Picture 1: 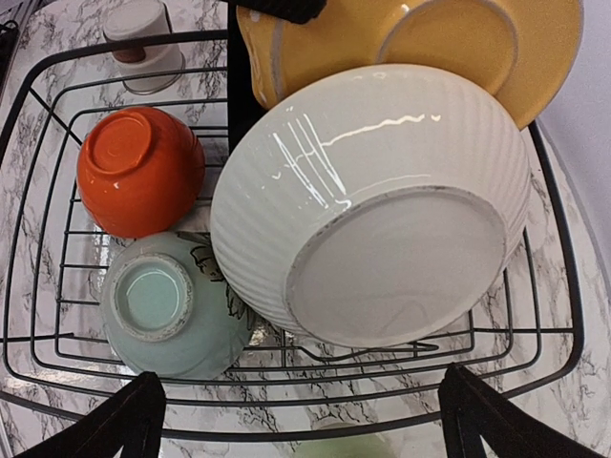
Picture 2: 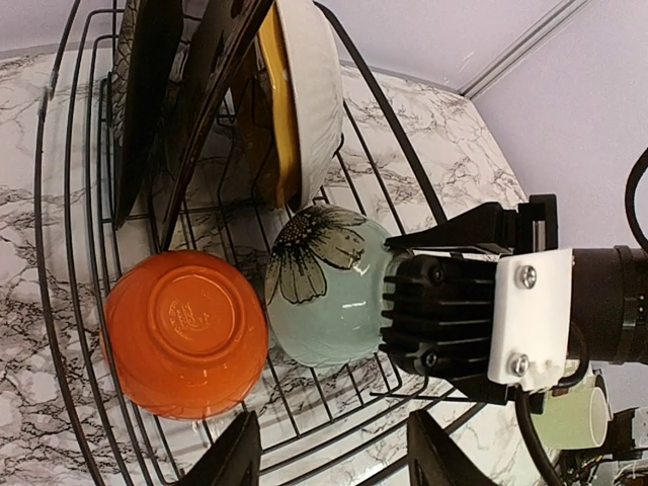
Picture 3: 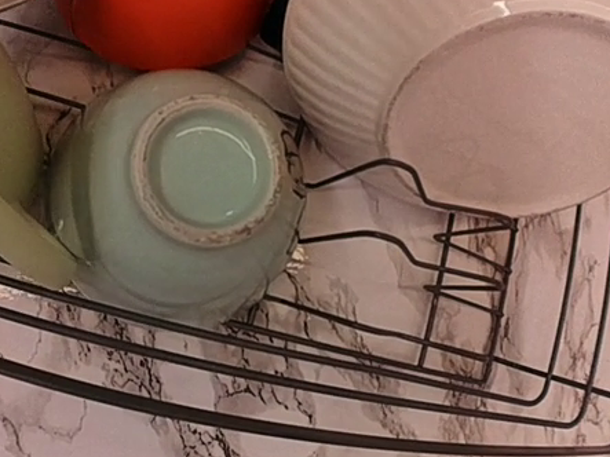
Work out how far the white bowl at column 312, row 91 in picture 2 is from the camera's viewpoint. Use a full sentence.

The range from the camera to the white bowl at column 312, row 91 in picture 2 is 6.8 in.

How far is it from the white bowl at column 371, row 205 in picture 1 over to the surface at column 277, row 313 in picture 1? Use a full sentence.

distance from the white bowl at column 371, row 205 in picture 1 to the surface at column 277, row 313 in picture 1 is roughly 3.1 in

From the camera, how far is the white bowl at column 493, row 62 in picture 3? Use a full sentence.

The white bowl at column 493, row 62 in picture 3 appears at a camera distance of 5.7 in.

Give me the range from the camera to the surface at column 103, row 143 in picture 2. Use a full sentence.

The surface at column 103, row 143 in picture 2 lies at roughly 9.8 in from the camera.

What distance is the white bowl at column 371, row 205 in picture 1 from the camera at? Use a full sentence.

Looking through the camera, the white bowl at column 371, row 205 in picture 1 is about 4.9 in away.

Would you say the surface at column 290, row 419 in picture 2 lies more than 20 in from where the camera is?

no

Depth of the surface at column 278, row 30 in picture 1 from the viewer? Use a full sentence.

As far as I can tell, the surface at column 278, row 30 in picture 1 is 4.3 in from the camera.

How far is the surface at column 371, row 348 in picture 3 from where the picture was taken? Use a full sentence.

The camera depth at the surface at column 371, row 348 in picture 3 is 10.3 in.

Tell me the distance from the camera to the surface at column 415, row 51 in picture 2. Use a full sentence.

The camera's distance to the surface at column 415, row 51 in picture 2 comes out to 21.5 in.

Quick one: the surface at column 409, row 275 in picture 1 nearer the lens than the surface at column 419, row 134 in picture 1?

no

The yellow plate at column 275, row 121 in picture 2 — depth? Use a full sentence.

The estimated depth of the yellow plate at column 275, row 121 in picture 2 from the camera is 6.8 in.

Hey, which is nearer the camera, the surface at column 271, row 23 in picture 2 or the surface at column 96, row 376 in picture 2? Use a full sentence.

Out of the surface at column 271, row 23 in picture 2 and the surface at column 96, row 376 in picture 2, closest to the camera is the surface at column 271, row 23 in picture 2.

